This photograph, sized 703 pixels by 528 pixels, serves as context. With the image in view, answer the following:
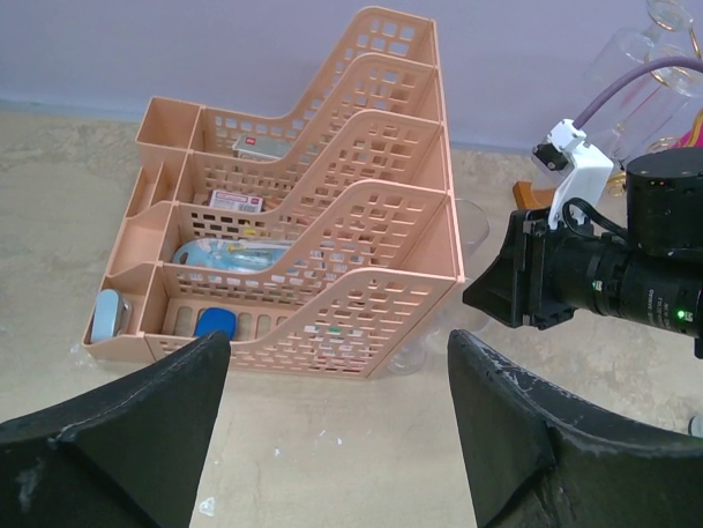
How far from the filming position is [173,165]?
0.574 m

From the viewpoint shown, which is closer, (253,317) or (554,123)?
(253,317)

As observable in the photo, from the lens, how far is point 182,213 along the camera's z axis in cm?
53.2

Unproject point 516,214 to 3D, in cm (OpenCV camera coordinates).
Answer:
(13.5, -4.1, 36.4)

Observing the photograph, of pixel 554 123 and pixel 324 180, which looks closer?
pixel 324 180

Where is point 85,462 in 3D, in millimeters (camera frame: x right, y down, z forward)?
(-41, 31, 70)

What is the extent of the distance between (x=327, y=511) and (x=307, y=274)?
0.838ft

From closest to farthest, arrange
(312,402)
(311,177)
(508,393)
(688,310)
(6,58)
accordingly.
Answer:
(508,393) < (688,310) < (311,177) < (312,402) < (6,58)

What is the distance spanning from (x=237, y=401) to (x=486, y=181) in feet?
1.778

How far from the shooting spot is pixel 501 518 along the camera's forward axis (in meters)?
0.094

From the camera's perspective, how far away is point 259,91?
0.692m

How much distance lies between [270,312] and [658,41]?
544 mm

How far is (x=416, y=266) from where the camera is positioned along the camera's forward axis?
423 mm

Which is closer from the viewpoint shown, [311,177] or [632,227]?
[632,227]

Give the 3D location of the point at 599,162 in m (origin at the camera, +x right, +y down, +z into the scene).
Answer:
(0.188, -0.077, 0.332)

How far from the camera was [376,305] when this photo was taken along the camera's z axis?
1.212 feet

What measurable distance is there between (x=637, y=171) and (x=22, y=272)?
0.623 metres

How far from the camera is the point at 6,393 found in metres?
0.468

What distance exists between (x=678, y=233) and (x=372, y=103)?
0.323m

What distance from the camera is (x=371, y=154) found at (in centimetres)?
44.2

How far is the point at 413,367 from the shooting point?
580 mm

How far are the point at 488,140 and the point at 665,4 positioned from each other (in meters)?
0.366

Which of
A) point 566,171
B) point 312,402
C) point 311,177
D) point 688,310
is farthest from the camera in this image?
point 312,402
